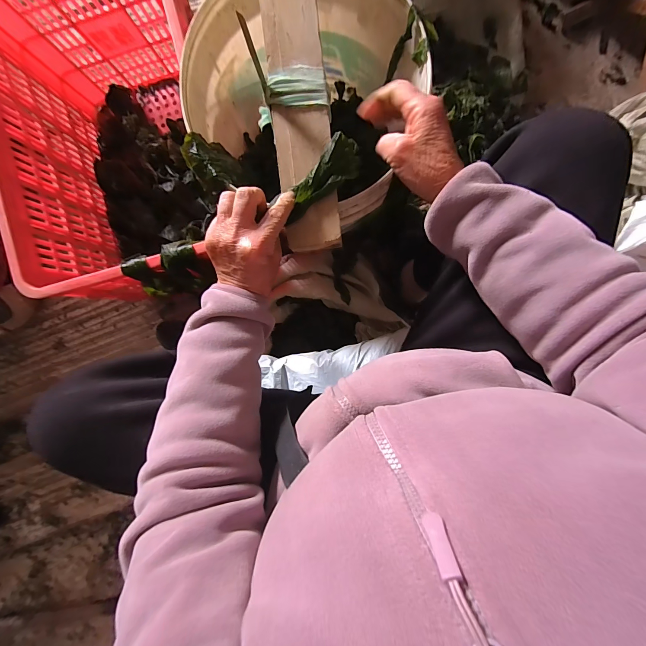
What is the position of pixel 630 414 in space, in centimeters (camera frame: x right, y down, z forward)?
(18.7, 5.5, 19.1)

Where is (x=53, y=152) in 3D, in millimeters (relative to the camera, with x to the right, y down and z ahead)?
(-521, -329, 611)

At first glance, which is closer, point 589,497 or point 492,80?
point 589,497

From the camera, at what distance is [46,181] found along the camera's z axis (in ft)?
1.896

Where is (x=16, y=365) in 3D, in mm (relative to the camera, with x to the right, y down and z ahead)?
(-741, 103, 764)

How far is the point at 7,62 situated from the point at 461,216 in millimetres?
846

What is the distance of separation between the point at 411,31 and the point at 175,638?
0.599m

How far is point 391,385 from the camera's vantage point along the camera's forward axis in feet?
0.852

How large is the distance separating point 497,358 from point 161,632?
27.8 centimetres

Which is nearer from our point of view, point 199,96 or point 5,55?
point 199,96

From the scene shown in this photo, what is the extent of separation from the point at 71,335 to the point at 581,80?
143.3 cm

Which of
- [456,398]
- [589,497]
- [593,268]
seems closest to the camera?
[589,497]

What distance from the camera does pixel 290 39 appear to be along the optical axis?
33.7cm

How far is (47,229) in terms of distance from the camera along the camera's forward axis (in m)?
0.549

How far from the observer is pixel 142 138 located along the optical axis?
2.381 ft

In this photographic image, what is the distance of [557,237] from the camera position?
0.838ft

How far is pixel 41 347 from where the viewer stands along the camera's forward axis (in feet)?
2.515

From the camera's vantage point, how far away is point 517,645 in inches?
3.98

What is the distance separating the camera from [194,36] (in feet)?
1.287

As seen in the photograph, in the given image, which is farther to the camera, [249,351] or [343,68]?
[343,68]

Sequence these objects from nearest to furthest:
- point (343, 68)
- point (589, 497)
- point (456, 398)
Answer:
point (589, 497) → point (456, 398) → point (343, 68)

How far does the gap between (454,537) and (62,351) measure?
95.2 cm

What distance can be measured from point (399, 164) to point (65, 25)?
2.513ft
